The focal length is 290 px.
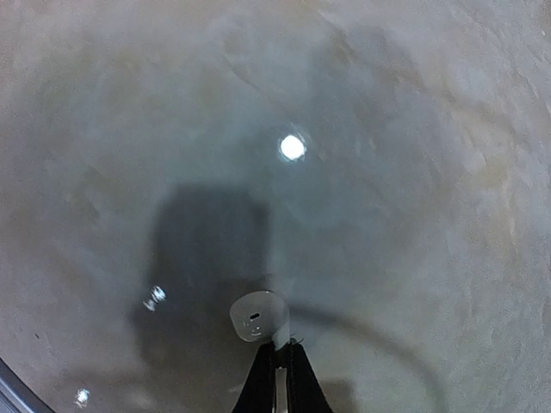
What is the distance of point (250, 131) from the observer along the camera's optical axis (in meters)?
0.093

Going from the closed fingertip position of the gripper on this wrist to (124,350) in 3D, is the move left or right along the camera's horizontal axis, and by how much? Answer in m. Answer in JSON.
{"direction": "left", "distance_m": 0.059}

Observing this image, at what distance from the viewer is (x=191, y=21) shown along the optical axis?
0.296 feet

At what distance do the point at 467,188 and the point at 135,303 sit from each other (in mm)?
133

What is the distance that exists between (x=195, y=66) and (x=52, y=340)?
0.406 feet

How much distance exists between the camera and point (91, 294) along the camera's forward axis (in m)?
0.090

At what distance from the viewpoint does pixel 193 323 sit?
9.3 cm

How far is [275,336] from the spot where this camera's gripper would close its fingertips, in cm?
0.8

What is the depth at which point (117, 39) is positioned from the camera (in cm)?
8.8

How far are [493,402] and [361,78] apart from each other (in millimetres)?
181

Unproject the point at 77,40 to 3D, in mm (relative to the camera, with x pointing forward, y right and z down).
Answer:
(86, -81, -66)

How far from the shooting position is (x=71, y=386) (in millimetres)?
90

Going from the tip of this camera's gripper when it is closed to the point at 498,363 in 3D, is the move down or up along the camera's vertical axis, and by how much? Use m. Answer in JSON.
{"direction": "down", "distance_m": 0.029}

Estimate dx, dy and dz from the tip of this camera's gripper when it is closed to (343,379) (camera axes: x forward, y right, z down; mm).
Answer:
(5, 25, 15)

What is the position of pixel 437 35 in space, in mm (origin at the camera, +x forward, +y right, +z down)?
(97, 68, -72)

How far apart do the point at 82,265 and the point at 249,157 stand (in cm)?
7.3

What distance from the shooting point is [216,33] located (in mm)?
91

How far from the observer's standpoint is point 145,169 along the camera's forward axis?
3.57 inches

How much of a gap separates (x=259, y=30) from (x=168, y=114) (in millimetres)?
44

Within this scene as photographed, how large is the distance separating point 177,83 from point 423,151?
0.091m

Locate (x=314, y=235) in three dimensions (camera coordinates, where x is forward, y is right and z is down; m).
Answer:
(0.096, 0.012, 0.010)

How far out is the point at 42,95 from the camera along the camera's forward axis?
8.6cm
